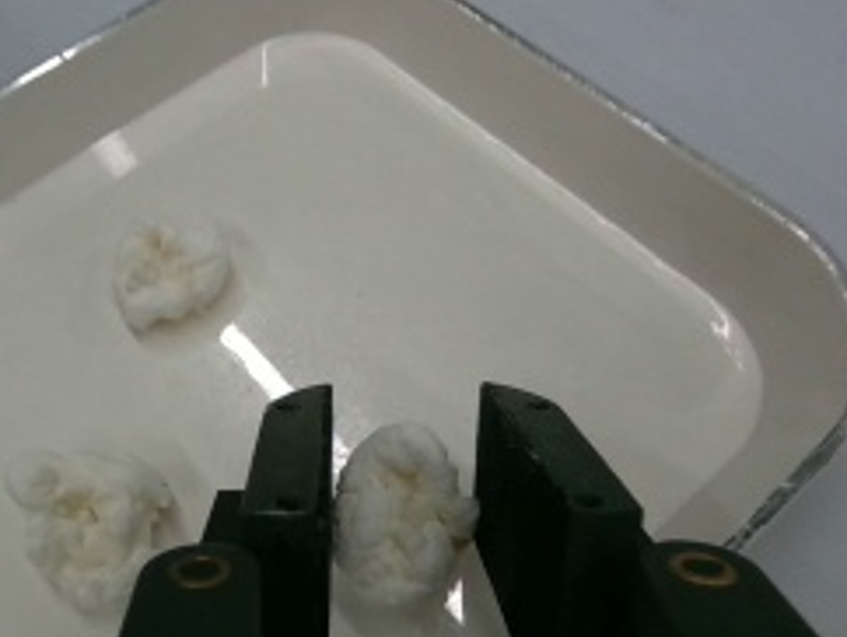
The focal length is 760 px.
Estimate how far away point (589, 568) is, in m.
0.07
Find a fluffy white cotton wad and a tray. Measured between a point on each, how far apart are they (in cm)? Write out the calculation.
Fluffy white cotton wad: at (407, 519), depth ≈ 8.7 cm
Tray: at (484, 236), depth ≈ 14.4 cm
Offset in the image plane ≈ 4.9 cm
Depth offset = 14.4 − 8.7 = 5.7 cm
Total distance = √(offset in the image plane² + depth offset²) = √(4.9² + 5.7²) = 7.5 cm
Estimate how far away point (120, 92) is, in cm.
16.3
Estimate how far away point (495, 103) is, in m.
0.15
